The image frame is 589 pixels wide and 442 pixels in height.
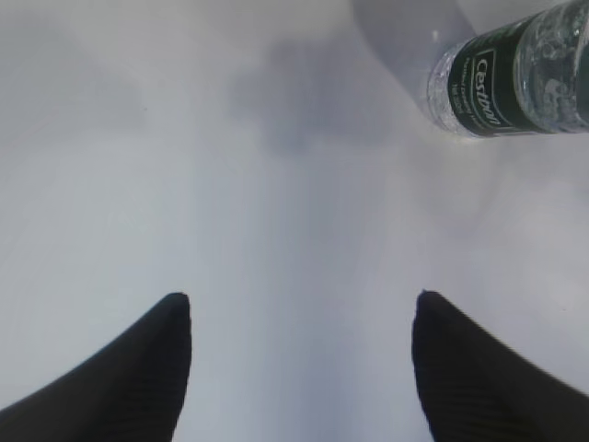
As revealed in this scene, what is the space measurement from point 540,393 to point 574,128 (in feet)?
0.535

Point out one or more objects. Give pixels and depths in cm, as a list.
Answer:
- bottle [515,75]: 21.2 cm

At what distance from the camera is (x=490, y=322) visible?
31.8cm

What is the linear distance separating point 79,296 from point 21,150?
0.270 ft

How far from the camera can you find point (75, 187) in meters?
0.244

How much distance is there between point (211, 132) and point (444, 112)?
14.0 cm

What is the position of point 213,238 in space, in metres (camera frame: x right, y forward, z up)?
(-0.047, 0.264, -0.018)

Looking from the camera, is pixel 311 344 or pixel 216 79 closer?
pixel 216 79

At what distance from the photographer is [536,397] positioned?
7.3 centimetres

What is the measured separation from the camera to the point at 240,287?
0.891 feet

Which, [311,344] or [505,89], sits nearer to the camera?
[505,89]

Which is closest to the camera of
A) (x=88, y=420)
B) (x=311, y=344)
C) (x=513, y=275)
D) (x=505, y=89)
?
(x=88, y=420)

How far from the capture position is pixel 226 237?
0.873ft

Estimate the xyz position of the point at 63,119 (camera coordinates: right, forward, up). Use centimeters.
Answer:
(-12.1, 23.9, 4.6)

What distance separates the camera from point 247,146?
10.38 inches

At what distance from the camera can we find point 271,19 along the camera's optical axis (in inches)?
10.22

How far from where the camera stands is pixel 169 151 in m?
0.253

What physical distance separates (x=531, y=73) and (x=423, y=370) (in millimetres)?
155
